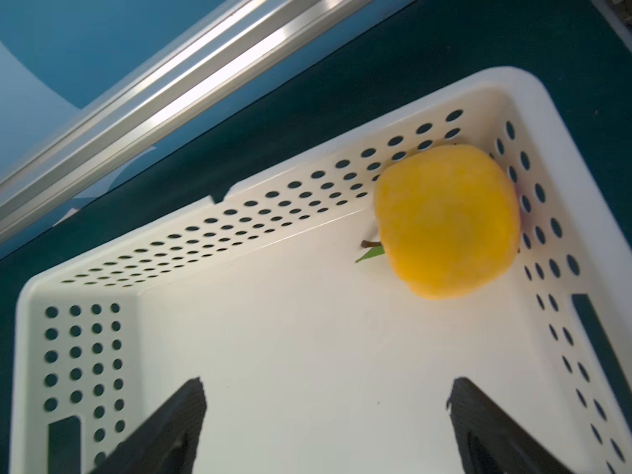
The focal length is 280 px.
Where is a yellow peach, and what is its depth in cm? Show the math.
Pixel: (447, 224)
Edges: (423, 151), (476, 289)
Span in pixels = √((476 - 423)² + (289 - 151)²) = 148 px
Physical span ≈ 7.0 cm
Distance from the camera = focal length × physical span / span in pixels = 280 × 7.0 / 148 = 13.2 cm
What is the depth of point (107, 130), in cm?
21.5
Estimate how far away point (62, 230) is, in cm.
32.9
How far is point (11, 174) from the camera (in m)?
0.246
